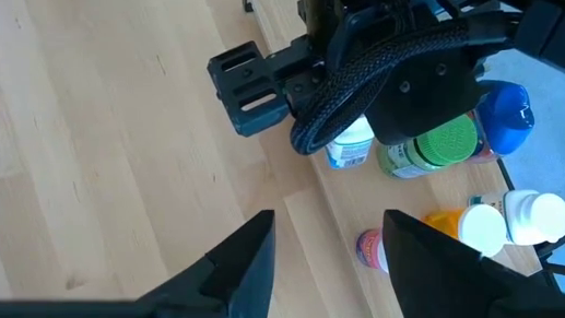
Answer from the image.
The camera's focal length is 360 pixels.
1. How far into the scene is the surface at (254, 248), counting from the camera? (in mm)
78 mm
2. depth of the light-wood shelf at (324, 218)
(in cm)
39.7 cm
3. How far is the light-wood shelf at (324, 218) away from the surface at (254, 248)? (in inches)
12.9 in
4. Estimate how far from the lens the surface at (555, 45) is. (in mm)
100 mm
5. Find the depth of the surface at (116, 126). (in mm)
385 mm
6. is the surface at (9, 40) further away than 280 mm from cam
yes
